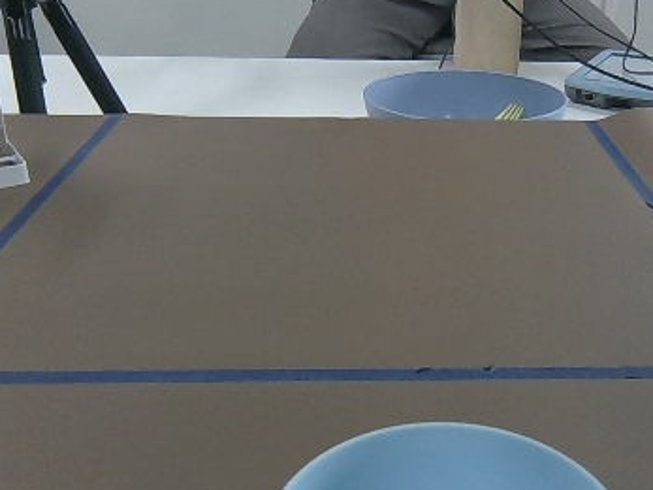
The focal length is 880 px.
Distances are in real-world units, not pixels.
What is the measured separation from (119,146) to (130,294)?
25.1cm

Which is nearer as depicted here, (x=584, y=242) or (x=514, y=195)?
(x=584, y=242)

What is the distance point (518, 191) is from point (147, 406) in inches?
12.55

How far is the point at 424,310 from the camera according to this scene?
44.6 cm

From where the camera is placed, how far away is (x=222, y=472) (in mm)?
336

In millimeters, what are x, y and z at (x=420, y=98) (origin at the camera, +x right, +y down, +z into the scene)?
(97, -150, 903)

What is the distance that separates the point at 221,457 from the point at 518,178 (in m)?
0.352

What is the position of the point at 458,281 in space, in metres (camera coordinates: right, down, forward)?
(0.072, 0.020, 0.474)

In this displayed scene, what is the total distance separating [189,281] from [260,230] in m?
0.073

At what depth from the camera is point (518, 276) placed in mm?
477

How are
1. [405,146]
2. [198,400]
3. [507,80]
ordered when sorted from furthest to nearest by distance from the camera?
[507,80]
[405,146]
[198,400]

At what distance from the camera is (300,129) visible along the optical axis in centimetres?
72.7

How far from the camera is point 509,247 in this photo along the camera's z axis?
51.0 cm

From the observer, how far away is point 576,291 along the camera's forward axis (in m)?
0.458

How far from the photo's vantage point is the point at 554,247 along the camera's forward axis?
50.8 centimetres

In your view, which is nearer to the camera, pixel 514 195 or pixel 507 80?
pixel 514 195

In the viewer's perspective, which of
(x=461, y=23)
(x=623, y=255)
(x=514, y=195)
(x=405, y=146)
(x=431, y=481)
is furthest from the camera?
(x=461, y=23)

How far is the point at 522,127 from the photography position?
28.55 inches

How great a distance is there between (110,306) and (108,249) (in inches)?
2.83

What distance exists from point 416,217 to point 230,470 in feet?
0.848

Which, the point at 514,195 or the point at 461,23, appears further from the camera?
the point at 461,23

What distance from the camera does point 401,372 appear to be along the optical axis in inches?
15.48

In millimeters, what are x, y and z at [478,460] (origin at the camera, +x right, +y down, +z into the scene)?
(38, 54, 213)
